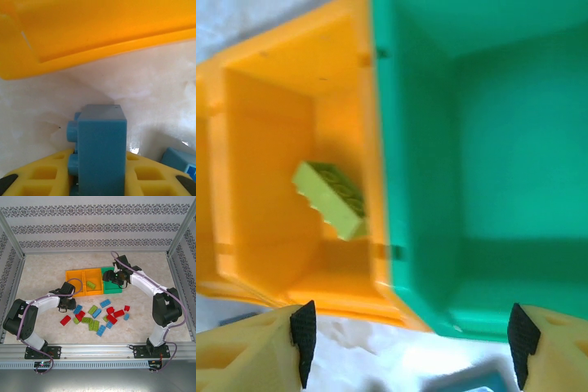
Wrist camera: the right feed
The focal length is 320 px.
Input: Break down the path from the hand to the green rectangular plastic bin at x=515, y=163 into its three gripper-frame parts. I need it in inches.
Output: right by 2.5 inches, up by 0.3 inches, forward by 4.4 inches
